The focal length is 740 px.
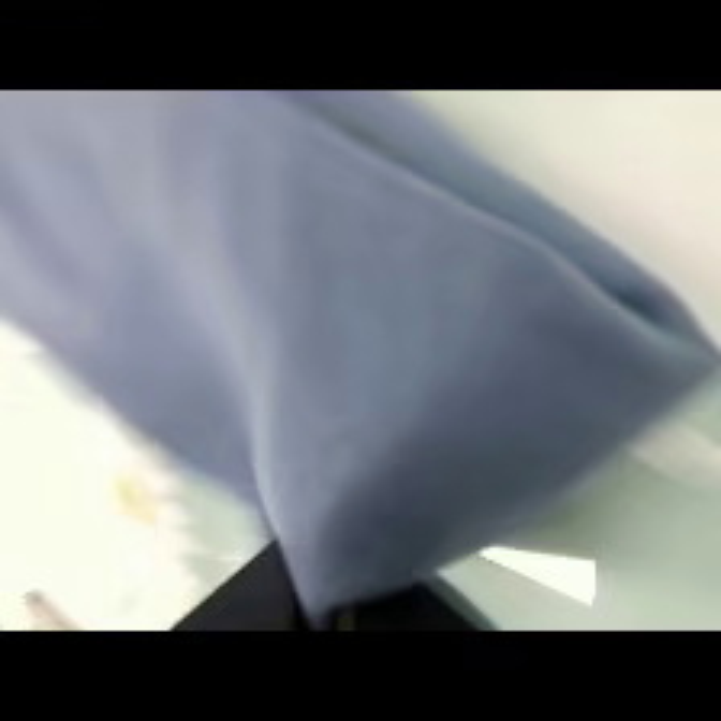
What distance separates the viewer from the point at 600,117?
6.55 inches

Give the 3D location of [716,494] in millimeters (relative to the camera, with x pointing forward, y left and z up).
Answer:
(172, -94, -22)

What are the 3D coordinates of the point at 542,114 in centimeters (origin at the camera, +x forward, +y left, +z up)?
(17.5, -5.4, 6.8)

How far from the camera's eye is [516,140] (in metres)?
0.177

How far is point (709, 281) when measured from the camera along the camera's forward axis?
0.525ft

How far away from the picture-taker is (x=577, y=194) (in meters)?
0.176

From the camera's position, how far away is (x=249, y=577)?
0.518 feet

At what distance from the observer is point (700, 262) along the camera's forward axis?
0.161 metres

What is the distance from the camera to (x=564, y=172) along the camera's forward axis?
6.97 inches

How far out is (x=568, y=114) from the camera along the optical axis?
17.1cm

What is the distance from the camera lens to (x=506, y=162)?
7.01 inches
